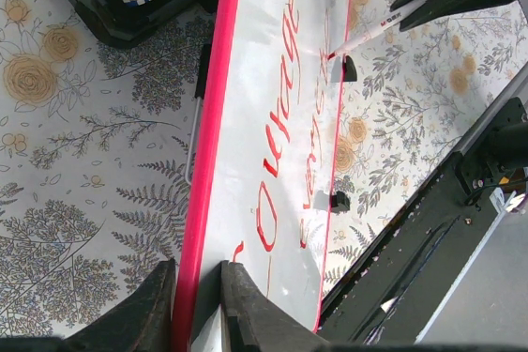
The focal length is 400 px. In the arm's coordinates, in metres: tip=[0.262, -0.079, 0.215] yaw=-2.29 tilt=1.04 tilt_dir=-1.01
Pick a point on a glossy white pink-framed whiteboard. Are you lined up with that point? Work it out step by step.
Glossy white pink-framed whiteboard: pixel (260, 195)
Going straight down, the gripper lands at: (202, 271)
Error right in the picture ≈ 0.036 m
Error up in the picture ≈ 0.033 m
Picture right, in the arm's axes = (cos(yaw), sin(yaw)) = (cos(-2.29), sin(-2.29)) = (-0.659, -0.752)
Picture up, in the arm's axes = (-sin(yaw), cos(yaw)) = (0.752, -0.659)
Move = error right × picture right + error up × picture up = 0.036 × (-0.659, -0.752) + 0.033 × (0.752, -0.659) = (0.001, -0.049) m
New position = tip + move = (0.262, -0.079) + (0.001, -0.049) = (0.263, -0.128) m
Distance to move = √(0.001² + (-0.049)²) = 0.049 m
Lined up (within 0.02 m)? 0.049 ≥ 0.02, so no
